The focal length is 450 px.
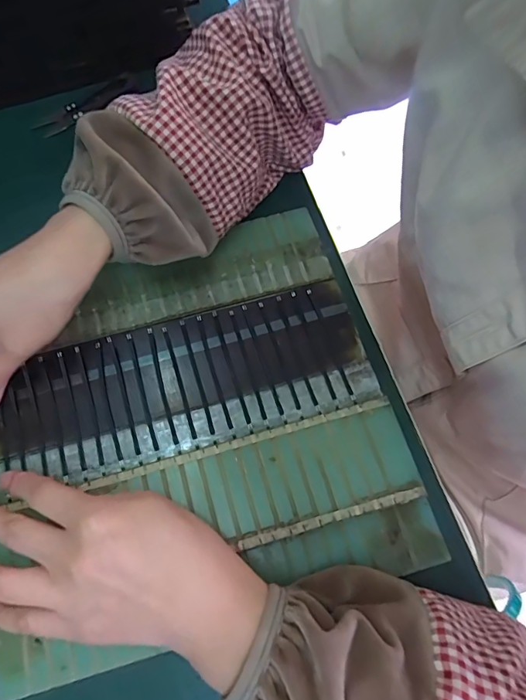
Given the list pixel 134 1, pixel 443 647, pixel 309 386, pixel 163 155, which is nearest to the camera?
pixel 443 647

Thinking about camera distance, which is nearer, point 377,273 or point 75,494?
point 75,494

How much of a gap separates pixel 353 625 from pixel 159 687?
0.397 feet

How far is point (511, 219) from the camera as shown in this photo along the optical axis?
22.1cm

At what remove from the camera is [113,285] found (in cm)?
31.8

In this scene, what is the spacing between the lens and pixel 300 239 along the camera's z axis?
34.7 centimetres

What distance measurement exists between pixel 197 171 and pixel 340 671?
277 millimetres

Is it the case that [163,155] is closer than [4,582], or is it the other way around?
[4,582]

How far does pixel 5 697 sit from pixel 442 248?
0.344 meters

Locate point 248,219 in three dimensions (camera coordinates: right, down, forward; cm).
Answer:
(-1.2, -10.3, 34.6)

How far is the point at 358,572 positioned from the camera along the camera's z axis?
255 millimetres

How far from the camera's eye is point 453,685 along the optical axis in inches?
7.72

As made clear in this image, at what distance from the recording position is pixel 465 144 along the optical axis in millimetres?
237

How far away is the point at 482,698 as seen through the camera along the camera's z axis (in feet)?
0.639

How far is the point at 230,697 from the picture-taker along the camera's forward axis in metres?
0.214

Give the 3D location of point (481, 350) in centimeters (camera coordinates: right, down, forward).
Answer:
(11.9, 0.0, 25.7)

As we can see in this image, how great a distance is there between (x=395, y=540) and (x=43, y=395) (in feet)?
0.796

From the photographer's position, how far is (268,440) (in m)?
0.289

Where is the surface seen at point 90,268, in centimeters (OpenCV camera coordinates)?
(-10.6, -5.0, 26.4)

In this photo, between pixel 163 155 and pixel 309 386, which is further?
pixel 309 386

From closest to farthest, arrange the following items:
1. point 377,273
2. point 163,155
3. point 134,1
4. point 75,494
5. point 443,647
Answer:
point 443,647 < point 75,494 < point 163,155 < point 134,1 < point 377,273

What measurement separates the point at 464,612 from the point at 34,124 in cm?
46.6

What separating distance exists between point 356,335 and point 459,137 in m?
0.136
